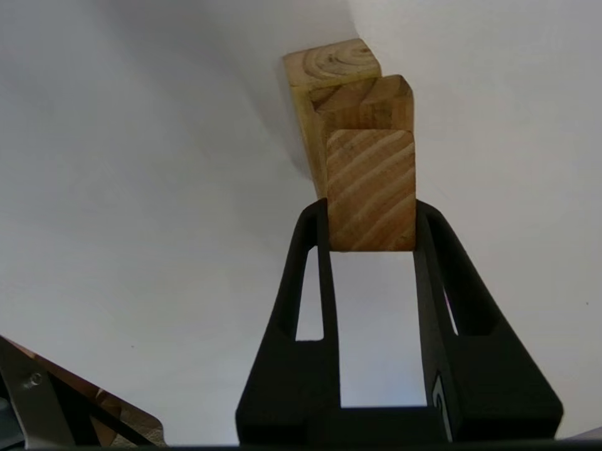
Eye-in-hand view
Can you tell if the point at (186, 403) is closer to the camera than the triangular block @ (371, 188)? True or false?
false
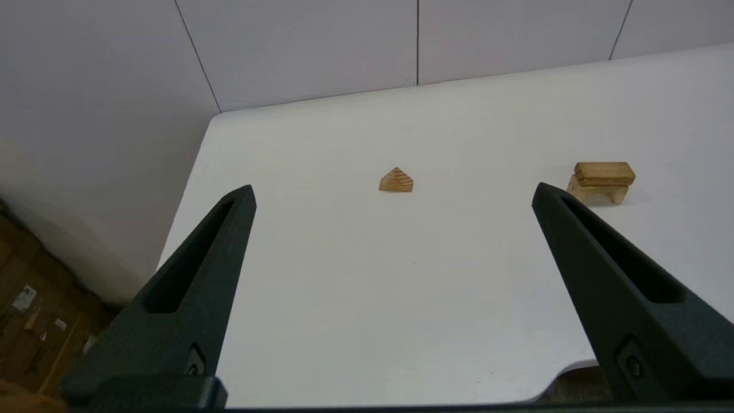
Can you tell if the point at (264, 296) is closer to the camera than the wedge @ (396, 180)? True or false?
true
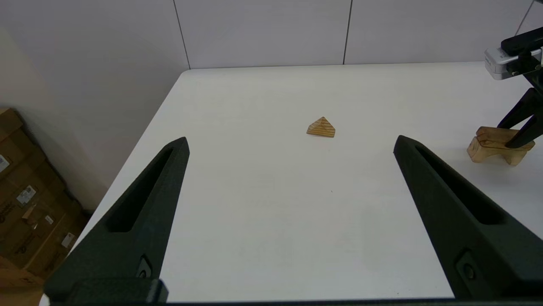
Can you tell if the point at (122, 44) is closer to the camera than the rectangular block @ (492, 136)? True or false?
false
